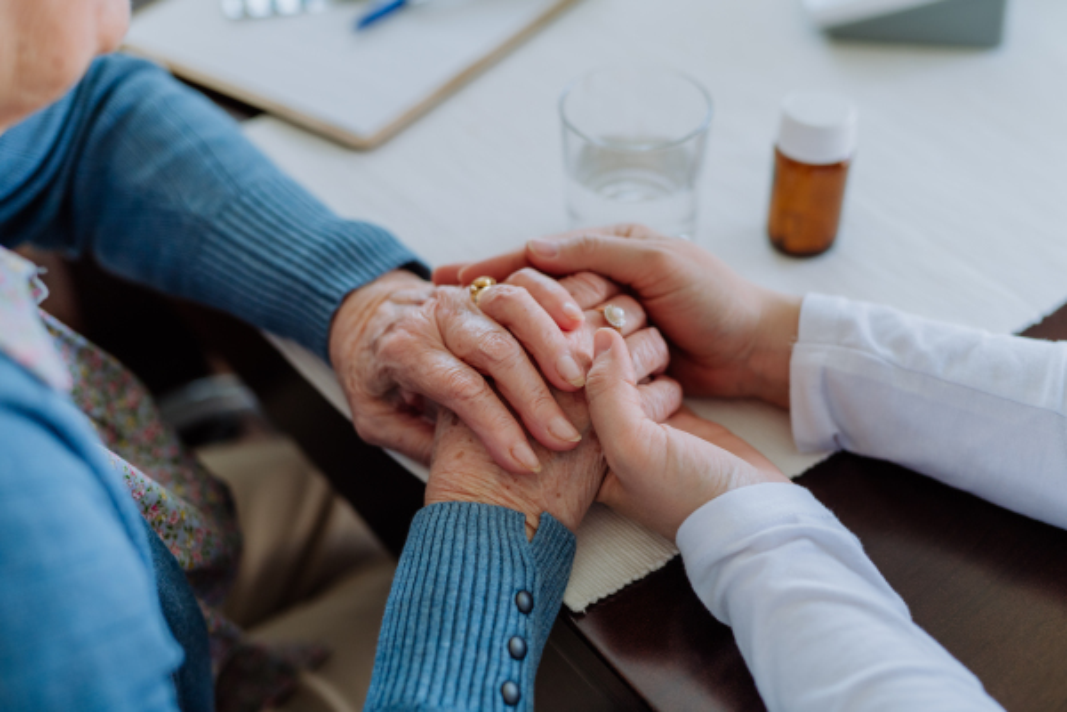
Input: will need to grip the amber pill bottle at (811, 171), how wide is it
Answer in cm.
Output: 3.7 centimeters
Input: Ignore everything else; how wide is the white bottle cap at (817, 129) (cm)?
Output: 3.7 centimeters
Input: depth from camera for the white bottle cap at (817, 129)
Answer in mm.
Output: 544 millimeters
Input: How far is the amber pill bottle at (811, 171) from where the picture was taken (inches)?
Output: 22.1 inches
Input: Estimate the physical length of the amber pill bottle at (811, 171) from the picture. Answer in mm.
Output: 82 millimeters
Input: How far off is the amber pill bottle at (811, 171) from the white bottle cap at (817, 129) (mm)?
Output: 25 millimeters
